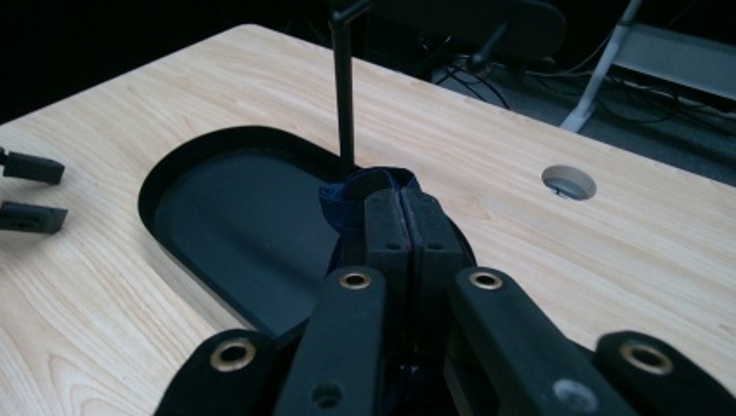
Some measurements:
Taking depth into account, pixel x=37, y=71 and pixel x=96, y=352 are 0.871 metres apart.
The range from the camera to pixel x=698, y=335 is 0.257 metres.
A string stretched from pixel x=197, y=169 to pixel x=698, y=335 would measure 0.429 metres.
